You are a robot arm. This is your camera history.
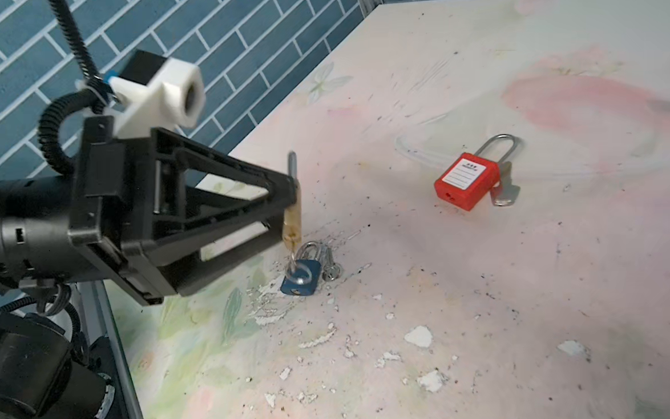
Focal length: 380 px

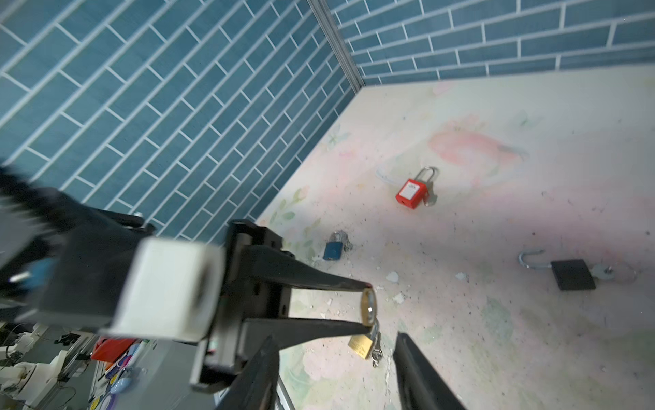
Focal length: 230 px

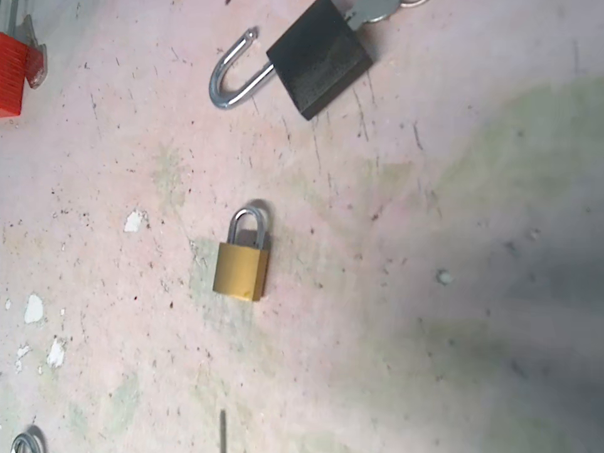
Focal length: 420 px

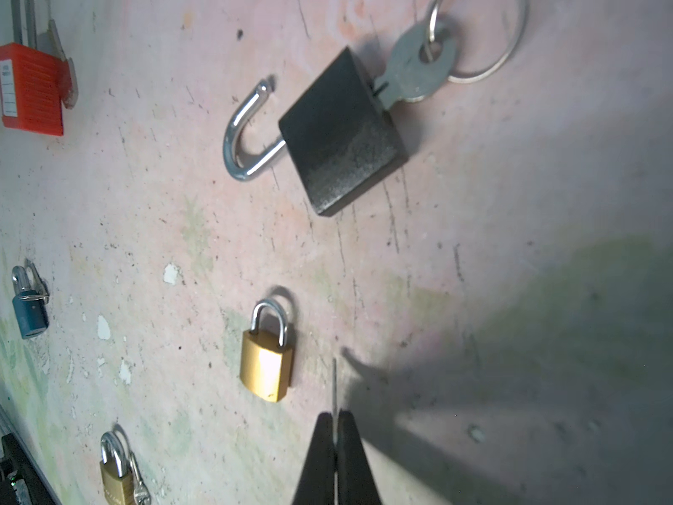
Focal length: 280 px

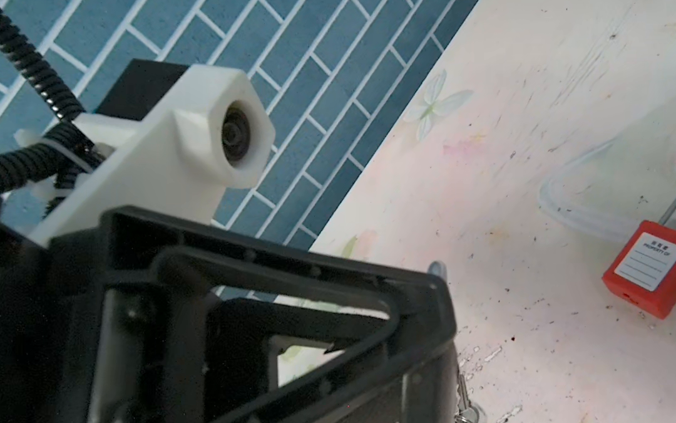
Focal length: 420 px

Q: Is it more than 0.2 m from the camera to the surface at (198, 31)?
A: Yes
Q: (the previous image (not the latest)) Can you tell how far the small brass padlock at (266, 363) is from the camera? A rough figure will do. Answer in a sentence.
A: The depth at the small brass padlock at (266, 363) is 0.10 m.
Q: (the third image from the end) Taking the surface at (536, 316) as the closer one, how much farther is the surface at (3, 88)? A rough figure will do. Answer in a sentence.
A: The distance from the camera to the surface at (3, 88) exceeds that to the surface at (536, 316) by 0.12 m.
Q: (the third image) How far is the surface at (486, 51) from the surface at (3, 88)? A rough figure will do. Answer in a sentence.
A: In the real scene, the surface at (486, 51) and the surface at (3, 88) are separated by 0.27 m, point to point.
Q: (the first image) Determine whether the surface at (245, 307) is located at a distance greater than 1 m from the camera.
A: No
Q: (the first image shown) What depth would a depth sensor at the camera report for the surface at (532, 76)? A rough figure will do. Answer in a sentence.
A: Along the camera's viewing axis, the surface at (532, 76) is 0.47 m out.
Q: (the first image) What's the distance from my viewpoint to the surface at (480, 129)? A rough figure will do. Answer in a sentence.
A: The camera is separated from the surface at (480, 129) by 0.45 m.
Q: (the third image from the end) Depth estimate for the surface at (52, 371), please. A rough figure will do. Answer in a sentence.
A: The distance between the camera and the surface at (52, 371) comes out to 0.22 m.
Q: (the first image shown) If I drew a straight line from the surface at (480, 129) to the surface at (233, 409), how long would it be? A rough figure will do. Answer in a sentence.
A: In the real scene, the surface at (480, 129) and the surface at (233, 409) are separated by 0.37 m, point to point.
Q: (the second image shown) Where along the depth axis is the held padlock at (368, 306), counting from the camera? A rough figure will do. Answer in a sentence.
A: From where the picture was taken, the held padlock at (368, 306) is about 0.14 m away.
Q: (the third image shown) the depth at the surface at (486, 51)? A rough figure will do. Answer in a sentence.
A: The surface at (486, 51) lies at roughly 0.15 m from the camera.
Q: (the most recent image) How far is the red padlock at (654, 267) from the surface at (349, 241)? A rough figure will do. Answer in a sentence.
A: In the real scene, the red padlock at (654, 267) and the surface at (349, 241) are separated by 0.36 m, point to point.
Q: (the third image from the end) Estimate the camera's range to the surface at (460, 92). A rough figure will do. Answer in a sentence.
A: The camera is separated from the surface at (460, 92) by 0.15 m.
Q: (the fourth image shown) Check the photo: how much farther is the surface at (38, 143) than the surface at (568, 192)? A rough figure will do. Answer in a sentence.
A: From the camera, the surface at (38, 143) is more distant than the surface at (568, 192) by 0.16 m.
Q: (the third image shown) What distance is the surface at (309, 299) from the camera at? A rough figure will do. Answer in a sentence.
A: Measured from the camera, the surface at (309, 299) is 0.16 m away.
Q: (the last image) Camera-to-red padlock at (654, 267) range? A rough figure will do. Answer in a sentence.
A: From the lens, the red padlock at (654, 267) is about 0.22 m away.
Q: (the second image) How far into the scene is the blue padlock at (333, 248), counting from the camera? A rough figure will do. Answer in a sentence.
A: The blue padlock at (333, 248) has a depth from the camera of 0.47 m.
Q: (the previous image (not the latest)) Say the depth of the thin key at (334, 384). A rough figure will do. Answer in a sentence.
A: Looking through the camera, the thin key at (334, 384) is about 0.10 m away.
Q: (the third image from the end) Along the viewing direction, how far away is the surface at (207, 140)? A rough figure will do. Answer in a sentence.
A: Looking through the camera, the surface at (207, 140) is about 0.19 m away.
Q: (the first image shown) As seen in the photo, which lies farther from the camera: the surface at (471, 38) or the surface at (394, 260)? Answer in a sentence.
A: Of the surface at (471, 38) and the surface at (394, 260), the camera is farther from the surface at (471, 38).
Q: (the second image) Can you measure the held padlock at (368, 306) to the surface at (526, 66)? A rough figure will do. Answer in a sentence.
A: From the held padlock at (368, 306) to the surface at (526, 66) it is 0.60 m.
